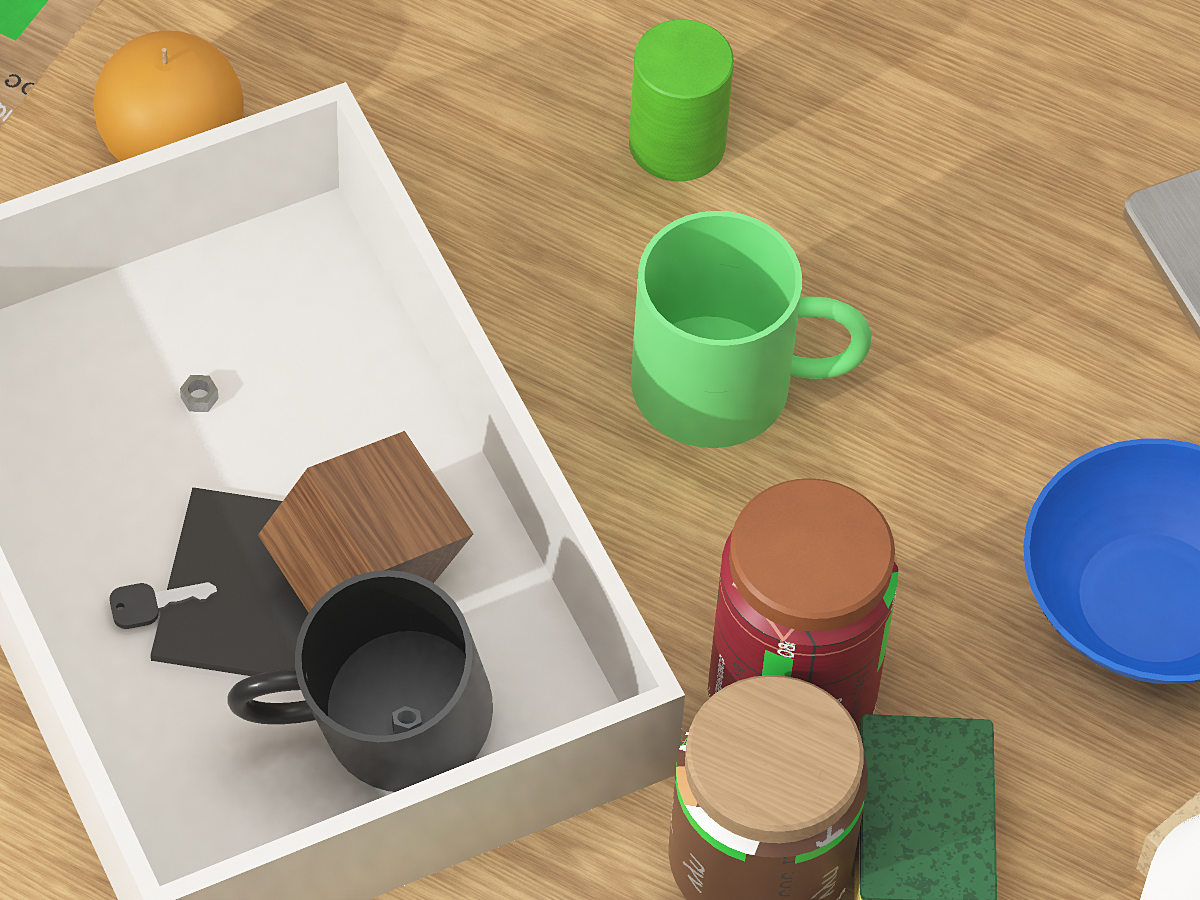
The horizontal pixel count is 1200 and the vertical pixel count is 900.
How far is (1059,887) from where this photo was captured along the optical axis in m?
1.987

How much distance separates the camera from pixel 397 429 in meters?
2.106

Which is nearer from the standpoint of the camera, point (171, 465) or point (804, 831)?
point (804, 831)

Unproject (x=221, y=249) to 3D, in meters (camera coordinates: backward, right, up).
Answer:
(-2.161, -0.189, 0.100)

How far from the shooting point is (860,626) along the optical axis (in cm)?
192.0

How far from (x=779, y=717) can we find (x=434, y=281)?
0.299 m

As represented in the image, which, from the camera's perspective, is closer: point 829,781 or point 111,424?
point 829,781

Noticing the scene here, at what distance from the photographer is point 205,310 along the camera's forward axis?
84.28 inches

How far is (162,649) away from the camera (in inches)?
79.89

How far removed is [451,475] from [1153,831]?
0.383 meters

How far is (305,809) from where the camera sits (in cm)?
199.2

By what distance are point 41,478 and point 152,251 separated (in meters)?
0.141

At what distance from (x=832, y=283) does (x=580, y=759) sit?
1.090 feet

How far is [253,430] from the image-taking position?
2103mm

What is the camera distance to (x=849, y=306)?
2.068 meters

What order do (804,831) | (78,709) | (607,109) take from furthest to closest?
(607,109) → (78,709) → (804,831)

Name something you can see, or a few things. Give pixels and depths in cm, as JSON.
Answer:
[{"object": "cylinder", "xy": [680, 99], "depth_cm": 213.8}]

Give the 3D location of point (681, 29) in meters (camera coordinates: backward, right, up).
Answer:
(-2.159, 0.041, 0.210)
